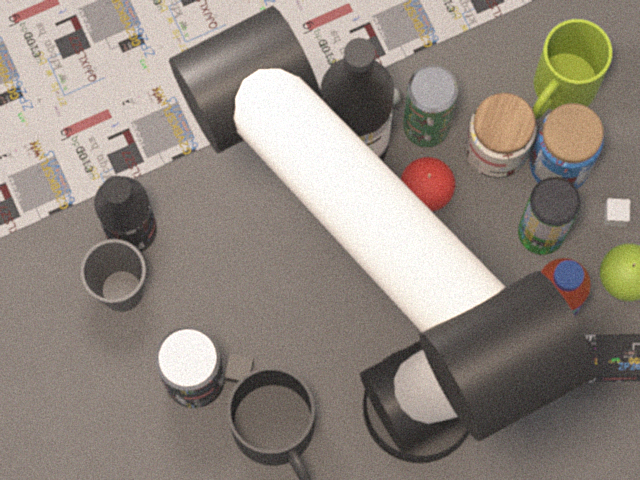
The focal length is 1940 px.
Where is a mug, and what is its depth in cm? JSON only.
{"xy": [571, 61], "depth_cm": 217.9}
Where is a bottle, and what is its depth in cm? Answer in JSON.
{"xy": [126, 212], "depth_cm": 200.2}
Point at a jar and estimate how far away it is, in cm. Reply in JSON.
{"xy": [500, 135], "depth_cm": 205.6}
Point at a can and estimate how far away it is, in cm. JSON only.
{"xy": [549, 215], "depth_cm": 200.0}
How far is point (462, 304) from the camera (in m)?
1.452
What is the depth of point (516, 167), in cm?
212.1
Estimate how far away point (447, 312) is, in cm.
145.7
